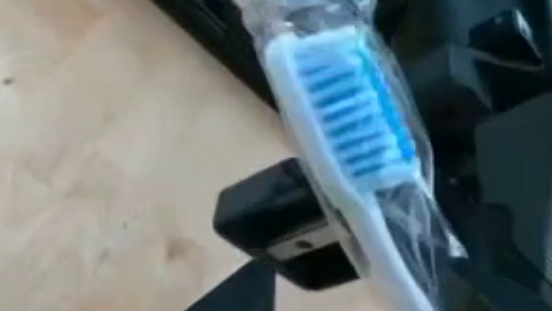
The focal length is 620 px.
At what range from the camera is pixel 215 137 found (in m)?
0.46

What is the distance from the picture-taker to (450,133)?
0.16 metres

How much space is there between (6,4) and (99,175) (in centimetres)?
12.3

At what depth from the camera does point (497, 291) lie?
3.48 inches

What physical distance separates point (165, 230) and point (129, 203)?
26 mm

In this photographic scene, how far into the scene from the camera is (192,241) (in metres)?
0.37

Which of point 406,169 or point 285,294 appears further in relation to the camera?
point 285,294

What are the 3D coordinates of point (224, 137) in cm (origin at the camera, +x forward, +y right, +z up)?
(46.8, -3.8, 1.3)

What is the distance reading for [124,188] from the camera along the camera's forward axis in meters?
0.36

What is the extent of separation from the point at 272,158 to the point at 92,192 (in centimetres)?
18.7

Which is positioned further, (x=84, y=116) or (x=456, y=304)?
(x=84, y=116)

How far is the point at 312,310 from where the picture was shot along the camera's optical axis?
41.7cm

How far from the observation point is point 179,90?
45.9 cm

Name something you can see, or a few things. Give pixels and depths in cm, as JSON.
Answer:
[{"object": "wrapped handle", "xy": [404, 270], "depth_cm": 11.0}]

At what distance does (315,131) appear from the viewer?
0.354ft

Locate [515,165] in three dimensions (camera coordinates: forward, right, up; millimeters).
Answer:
(133, 53, -2)

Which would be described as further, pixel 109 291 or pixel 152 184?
pixel 152 184

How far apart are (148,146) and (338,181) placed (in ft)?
0.99
